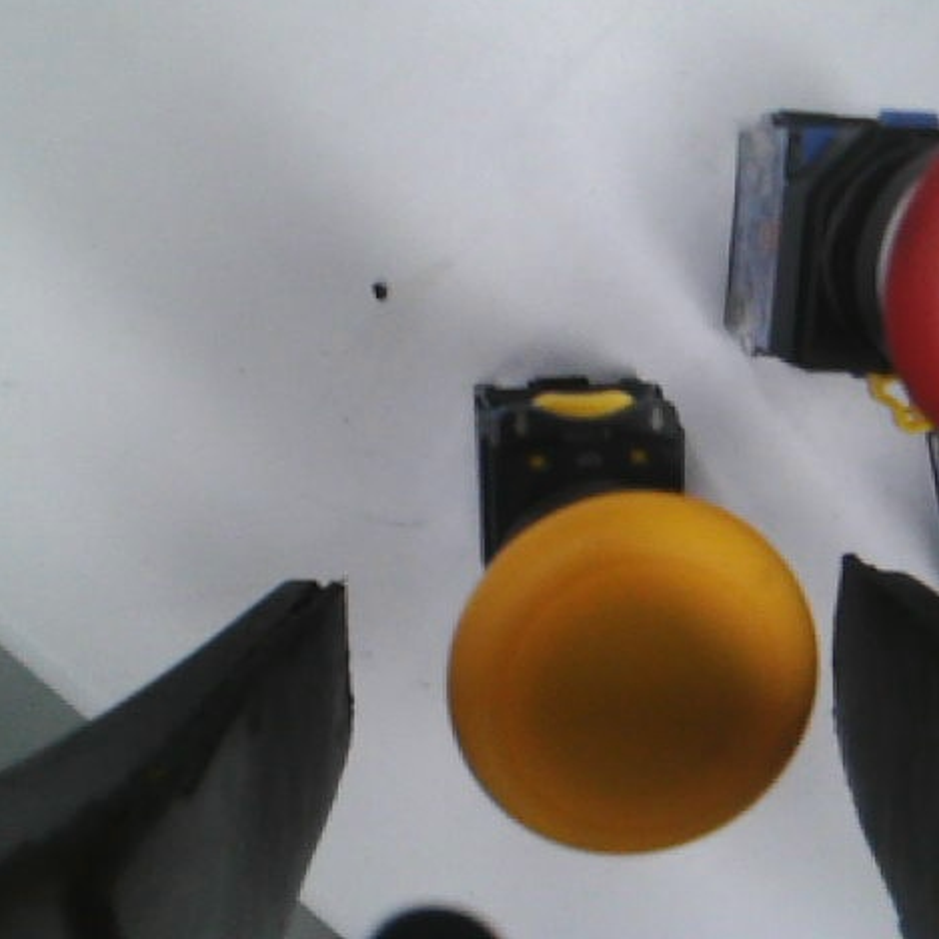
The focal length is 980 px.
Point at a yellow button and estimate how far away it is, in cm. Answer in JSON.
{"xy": [635, 649], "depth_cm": 9.7}
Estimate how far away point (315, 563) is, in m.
0.170
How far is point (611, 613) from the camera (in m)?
0.096
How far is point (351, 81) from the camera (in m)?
0.153
